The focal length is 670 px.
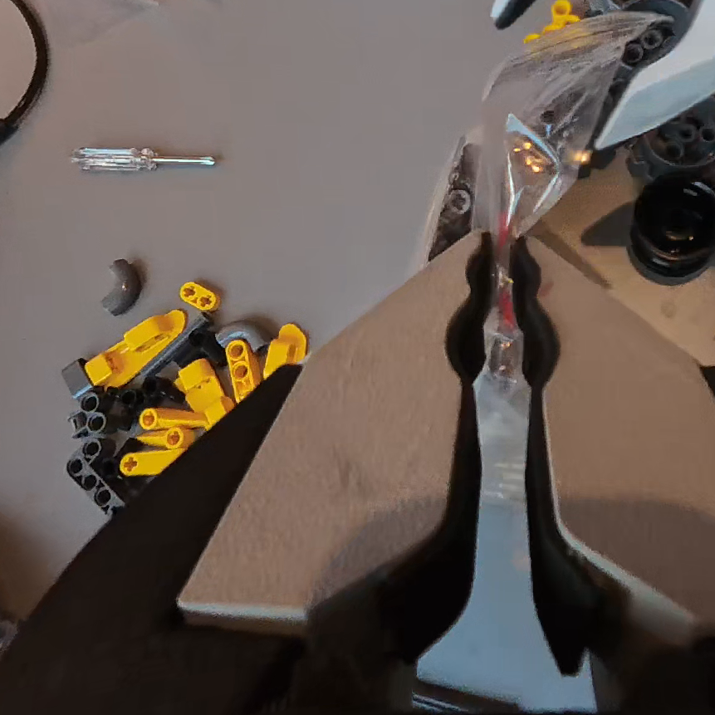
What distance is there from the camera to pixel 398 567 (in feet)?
0.233

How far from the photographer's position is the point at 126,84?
1.008ft

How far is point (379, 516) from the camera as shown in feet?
0.251

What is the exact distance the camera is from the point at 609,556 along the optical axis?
67 millimetres

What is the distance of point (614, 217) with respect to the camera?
0.735ft

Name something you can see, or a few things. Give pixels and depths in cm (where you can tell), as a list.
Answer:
- grey table (314, 66): 27.8 cm
- screwdriver (142, 159): 29.0 cm
- small clear plastic bag (538, 110)

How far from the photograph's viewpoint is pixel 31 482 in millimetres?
286

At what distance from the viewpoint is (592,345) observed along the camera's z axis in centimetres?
9.3
